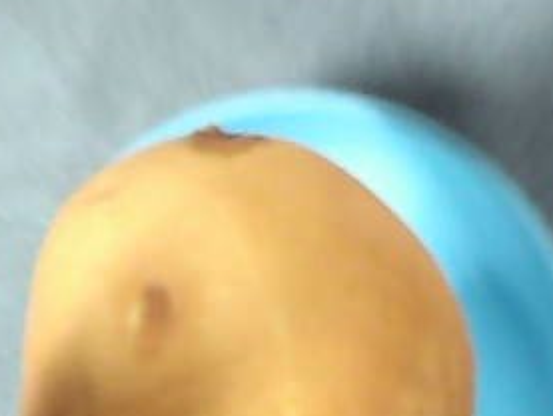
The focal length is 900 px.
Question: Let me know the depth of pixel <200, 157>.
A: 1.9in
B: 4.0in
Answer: B

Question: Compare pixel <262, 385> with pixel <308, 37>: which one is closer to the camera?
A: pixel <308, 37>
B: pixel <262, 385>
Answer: B

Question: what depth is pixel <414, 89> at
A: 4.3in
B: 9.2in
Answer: B

